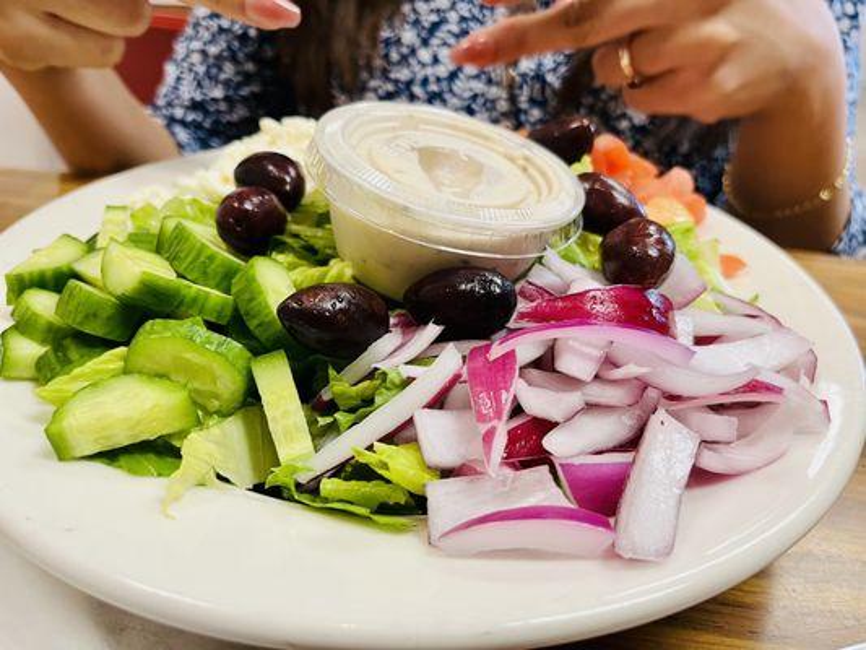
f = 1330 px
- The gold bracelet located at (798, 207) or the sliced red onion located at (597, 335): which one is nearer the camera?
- The sliced red onion
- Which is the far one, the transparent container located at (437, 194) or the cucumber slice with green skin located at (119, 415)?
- The transparent container
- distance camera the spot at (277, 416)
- 32.2 centimeters
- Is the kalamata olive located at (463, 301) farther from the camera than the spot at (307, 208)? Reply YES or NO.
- NO
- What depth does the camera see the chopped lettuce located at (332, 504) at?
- 30.3 centimeters
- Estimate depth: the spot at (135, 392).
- 31.4 centimeters
